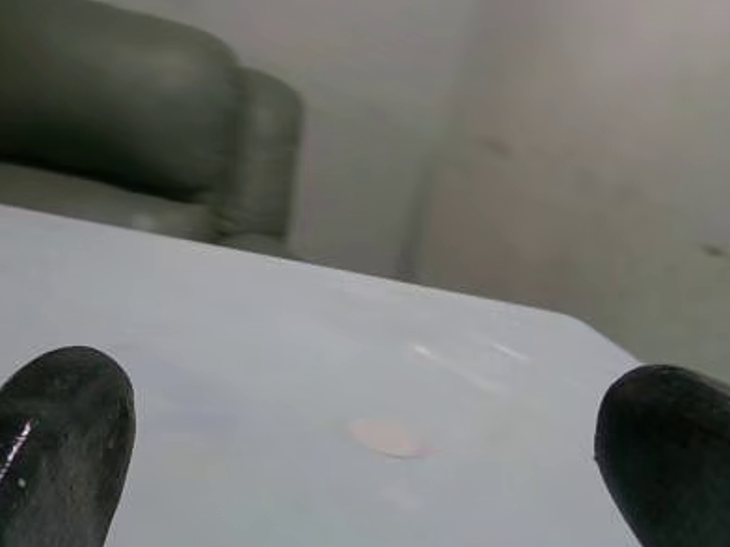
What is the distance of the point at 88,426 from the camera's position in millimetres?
81

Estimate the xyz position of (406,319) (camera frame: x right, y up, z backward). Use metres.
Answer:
(0.039, -0.043, -0.711)

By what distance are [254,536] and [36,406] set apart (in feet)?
0.802

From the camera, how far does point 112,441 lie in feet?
0.294

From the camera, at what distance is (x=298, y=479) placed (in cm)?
36.1

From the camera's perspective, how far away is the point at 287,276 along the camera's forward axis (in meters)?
0.741

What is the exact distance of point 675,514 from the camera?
86 millimetres

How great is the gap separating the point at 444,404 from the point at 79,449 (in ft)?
1.496

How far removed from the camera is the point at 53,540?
0.233 ft

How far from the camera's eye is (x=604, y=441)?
0.102 meters

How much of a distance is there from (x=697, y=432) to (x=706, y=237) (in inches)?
40.64

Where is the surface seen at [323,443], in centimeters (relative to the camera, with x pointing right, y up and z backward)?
(-2.3, -9.3, -40.8)

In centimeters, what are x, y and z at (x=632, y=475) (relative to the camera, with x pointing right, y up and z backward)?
(3.3, -2.5, -9.5)

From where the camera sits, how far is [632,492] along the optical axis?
0.311ft

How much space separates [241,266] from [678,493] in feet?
2.179

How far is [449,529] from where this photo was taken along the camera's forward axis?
0.357 meters
